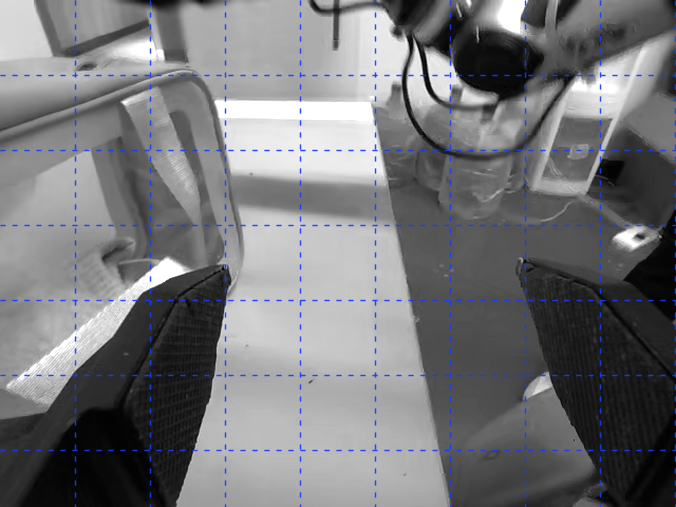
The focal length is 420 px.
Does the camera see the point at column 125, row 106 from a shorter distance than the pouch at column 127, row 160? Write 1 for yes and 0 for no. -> 1
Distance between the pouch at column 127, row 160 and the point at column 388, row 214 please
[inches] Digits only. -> 9
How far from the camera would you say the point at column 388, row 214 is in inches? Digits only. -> 16
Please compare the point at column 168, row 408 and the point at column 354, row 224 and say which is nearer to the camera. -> point at column 168, row 408
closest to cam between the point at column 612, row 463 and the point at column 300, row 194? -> point at column 612, row 463
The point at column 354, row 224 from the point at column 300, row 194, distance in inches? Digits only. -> 3
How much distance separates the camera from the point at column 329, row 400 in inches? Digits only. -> 9
